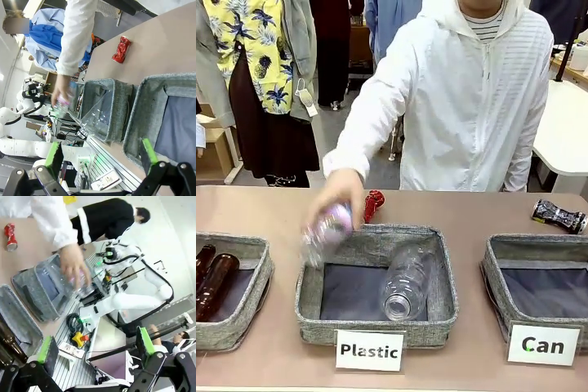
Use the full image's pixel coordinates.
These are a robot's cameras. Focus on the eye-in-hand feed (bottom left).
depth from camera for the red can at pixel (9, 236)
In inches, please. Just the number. 20.0
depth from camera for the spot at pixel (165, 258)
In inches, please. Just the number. 125.4
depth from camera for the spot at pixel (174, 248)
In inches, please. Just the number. 118.6
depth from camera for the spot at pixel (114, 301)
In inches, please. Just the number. 41.0
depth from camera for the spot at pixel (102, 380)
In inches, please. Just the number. 35.1
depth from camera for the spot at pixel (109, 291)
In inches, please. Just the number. 96.7
